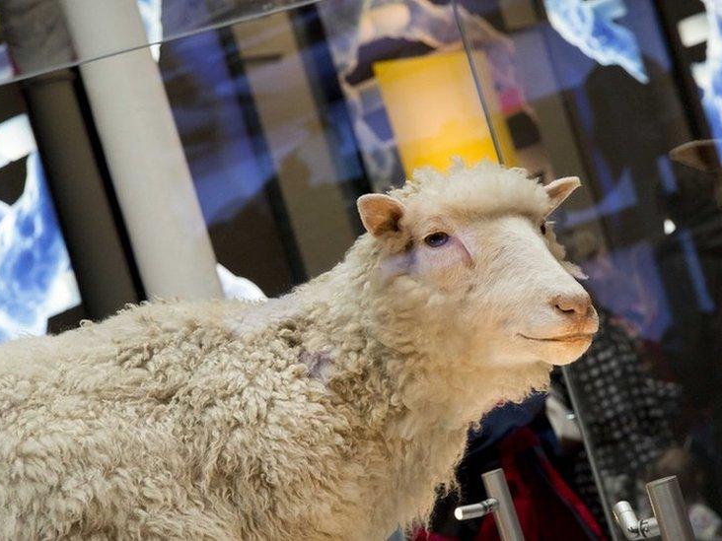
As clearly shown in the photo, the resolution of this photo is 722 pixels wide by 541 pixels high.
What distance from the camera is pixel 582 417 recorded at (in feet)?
7.48

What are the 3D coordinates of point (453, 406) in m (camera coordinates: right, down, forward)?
(0.13, 0.18, 1.56)

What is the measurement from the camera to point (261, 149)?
2.19 m

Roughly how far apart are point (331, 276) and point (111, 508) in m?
0.48

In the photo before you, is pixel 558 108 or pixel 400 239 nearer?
pixel 400 239

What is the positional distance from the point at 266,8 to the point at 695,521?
1257 mm

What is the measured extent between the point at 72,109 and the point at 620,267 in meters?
1.11

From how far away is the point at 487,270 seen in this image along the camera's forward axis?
59.1 inches

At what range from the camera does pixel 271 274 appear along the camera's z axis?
6.66 ft

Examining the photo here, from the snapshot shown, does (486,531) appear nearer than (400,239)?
No

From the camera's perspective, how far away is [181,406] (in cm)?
147

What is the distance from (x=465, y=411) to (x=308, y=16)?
0.99 meters

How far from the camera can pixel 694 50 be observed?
217cm

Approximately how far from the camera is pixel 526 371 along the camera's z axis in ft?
5.12

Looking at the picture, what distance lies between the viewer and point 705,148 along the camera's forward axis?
2.14 m

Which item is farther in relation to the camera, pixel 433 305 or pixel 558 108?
pixel 558 108

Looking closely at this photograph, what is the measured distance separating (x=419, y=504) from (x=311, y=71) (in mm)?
1027

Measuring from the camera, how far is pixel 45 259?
75.0 inches

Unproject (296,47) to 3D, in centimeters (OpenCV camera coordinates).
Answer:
(-13, -44, 226)

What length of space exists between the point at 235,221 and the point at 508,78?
0.65 m

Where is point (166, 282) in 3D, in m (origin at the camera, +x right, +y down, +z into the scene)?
(-0.32, 0.02, 1.90)
